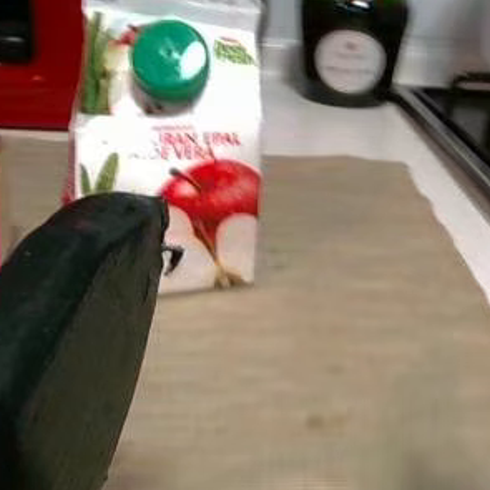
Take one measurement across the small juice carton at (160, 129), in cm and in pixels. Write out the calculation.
Actual span ~ 6.6 cm
Edges: (70, 129), (261, 129)
Span in the image = 261 - 70 = 191 px
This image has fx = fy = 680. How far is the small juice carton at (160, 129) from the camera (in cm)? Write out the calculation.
Distance = focal length * actual span / span in the image = 680 * 6.6 / 191 = 23.5 cm
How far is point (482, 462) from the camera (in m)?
0.184
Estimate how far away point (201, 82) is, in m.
0.240
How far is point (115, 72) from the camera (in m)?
0.238
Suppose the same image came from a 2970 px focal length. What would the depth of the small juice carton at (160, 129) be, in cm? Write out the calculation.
Distance = focal length * actual span / span in the image = 2970 * 6.6 / 191 = 102.6 cm
